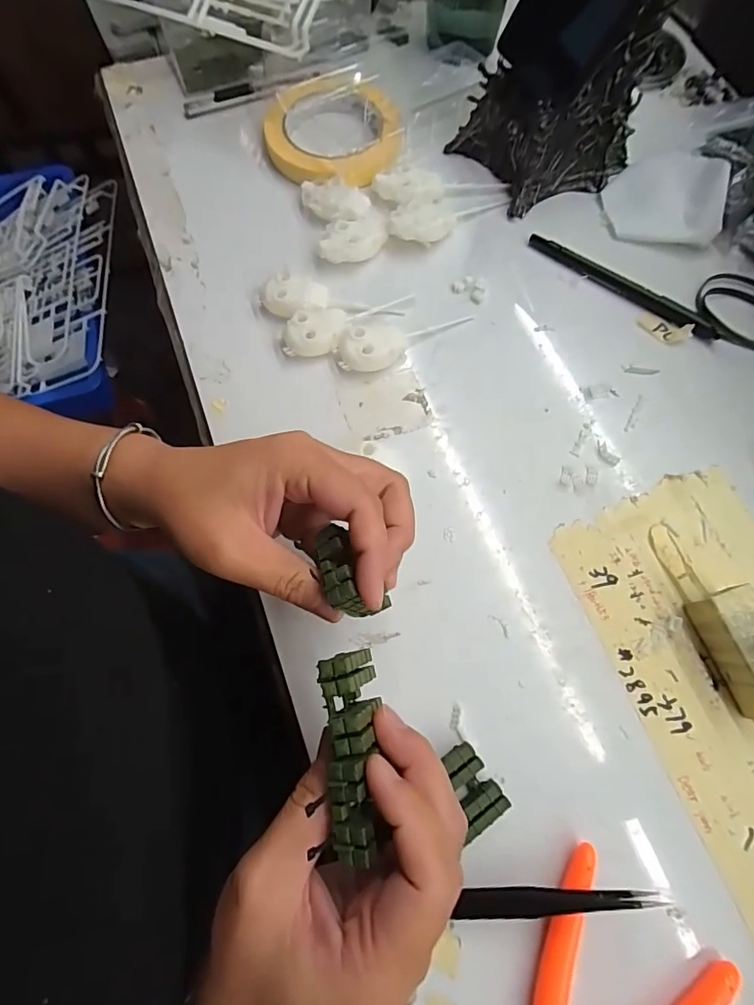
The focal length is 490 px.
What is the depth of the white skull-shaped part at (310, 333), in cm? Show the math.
Edge pixels: (282, 332), (342, 332)
Actual size across the line of sight ≈ 4.0 cm
Apparent size = 342 - 282 = 60 px
Depth = focal length × actual size / apparent size = 490 × 4.0 / 60 = 32.7 cm
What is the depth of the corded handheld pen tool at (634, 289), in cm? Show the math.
Edge pixels: (529, 237), (719, 336)
Actual size across the line of sight ≈ 15.0 cm
Apparent size = √((719 - 529)² + (336 - 237)²) = 214 px
Depth = focal length × actual size / apparent size = 490 × 15.0 / 214 = 34.3 cm
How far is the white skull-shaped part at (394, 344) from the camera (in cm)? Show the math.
Edge pixels: (347, 328), (472, 320)
Actual size across the line of sight ≈ 8.3 cm
Apparent size = √((472 - 347)² + (328 - 320)²) = 125 px
Depth = focal length × actual size / apparent size = 490 × 8.3 / 125 = 32.5 cm
